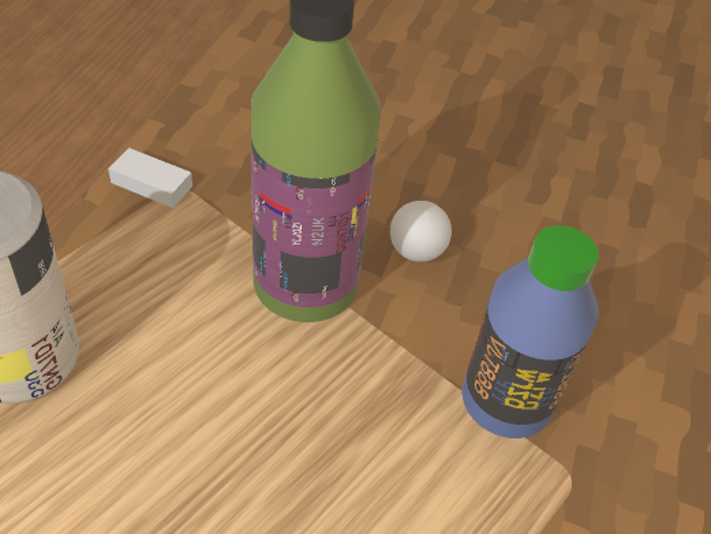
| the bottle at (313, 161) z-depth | 0.423 meters |
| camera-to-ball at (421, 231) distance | 0.534 meters |
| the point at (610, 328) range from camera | 0.540 meters |
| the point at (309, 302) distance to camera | 0.508 meters |
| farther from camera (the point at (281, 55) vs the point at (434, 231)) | the point at (434, 231) |
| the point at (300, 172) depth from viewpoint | 0.429 meters |
